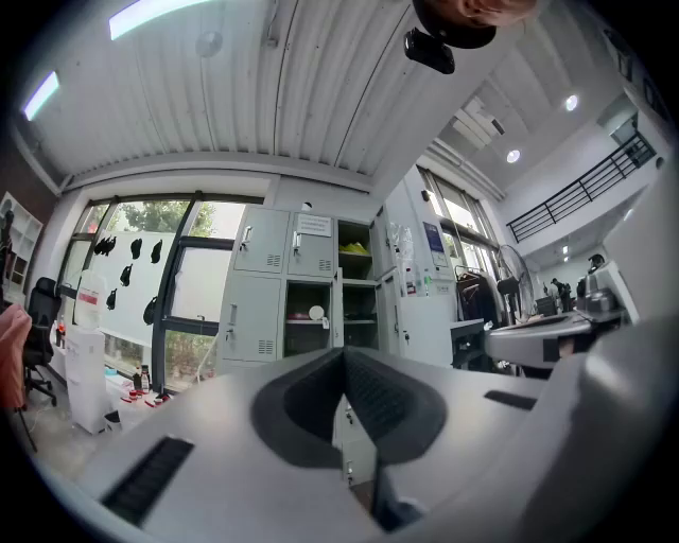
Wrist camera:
Where along the depth axis is the point at (334, 151), counting from the camera? Use feet. -> 5.2 ft
How far are the point at (261, 349) and the point at (311, 187) from each other? Use feet. -> 5.5 ft
From where this photo was taken, how far away is the point at (347, 203)? Use feet. -> 5.9 ft
Estimate the distance from the camera to the point at (239, 258). Use feet. -> 2.6 ft
What margin of depth does the point at (442, 138) have over the point at (261, 349)? Use feet. -> 7.7 ft
